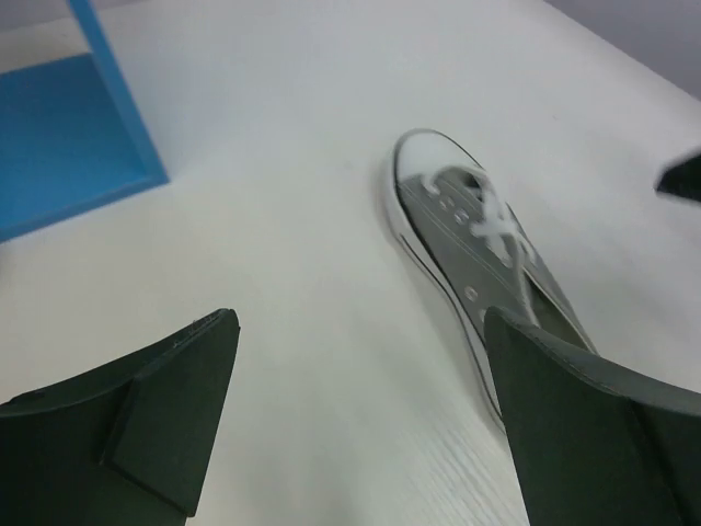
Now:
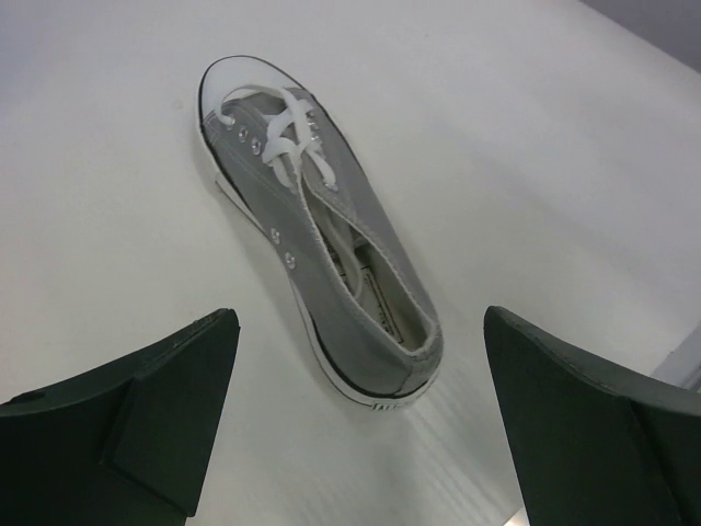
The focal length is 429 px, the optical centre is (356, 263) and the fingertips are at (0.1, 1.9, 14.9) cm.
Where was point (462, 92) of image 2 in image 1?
[595, 168]
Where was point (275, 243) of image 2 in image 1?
[466, 299]
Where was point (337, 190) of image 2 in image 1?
[537, 267]
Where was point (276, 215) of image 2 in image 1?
[476, 277]
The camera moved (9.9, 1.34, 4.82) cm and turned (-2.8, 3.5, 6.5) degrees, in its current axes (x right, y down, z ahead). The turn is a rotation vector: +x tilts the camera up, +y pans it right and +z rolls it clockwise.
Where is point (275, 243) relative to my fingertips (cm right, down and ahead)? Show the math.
Match in image 1: (466, 299)
Lens distortion: small
Corrected for the turn = (466, 299) rotated by (2.8, -3.5, -6.5) degrees = (440, 267)
Parallax in x = 440 - 275 = 165 px
Pixels from centre = 440 - 356 = 84 px
Depth = (focal length * move right - pixels from centre * move ahead) / parallax = (429 * 9.9 - 84 * 4.82) / 165 = (4247.1 - 404.88) / 165 = 3842.22 / 165 = 23.3 cm
Right of the camera = (x - centre x) * depth / focal length = (275 - 356) * 23.3 / 429 = -4.4 cm
Down from the camera = (y - centre y) * depth / focal length = (243 - 263) * 23.3 / 429 = -1.1 cm
Offset = (right, down, depth) - fingertips = (-4.4, -1.1, 23.3) - (0.1, 1.9, 14.9) = (-4.5, -3.0, 8.4) cm
Is that point where the fingertips would close? no
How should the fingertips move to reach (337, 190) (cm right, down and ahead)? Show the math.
Match in image 1: (537, 267)
Lens distortion: small
Corrected for the turn = (537, 267) rotated by (2.8, -3.5, -6.5) degrees = (505, 228)
Parallax in x = 505 - 337 = 168 px
Pixels from centre = 505 - 356 = 149 px
Depth = (focal length * move right - pixels from centre * move ahead) / parallax = (429 * 9.9 - 149 * 4.82) / 168 = (4247.1 - 718.18) / 168 = 3528.92 / 168 = 21.0 cm
Right of the camera = (x - centre x) * depth / focal length = (337 - 356) * 21.0 / 429 = -0.9 cm
Down from the camera = (y - centre y) * depth / focal length = (190 - 263) * 21.0 / 429 = -3.6 cm
Offset = (right, down, depth) - fingertips = (-0.9, -3.6, 21.0) - (0.1, 1.9, 14.9) = (-1.0, -5.5, 6.1) cm
Is that point where the fingertips would close? no
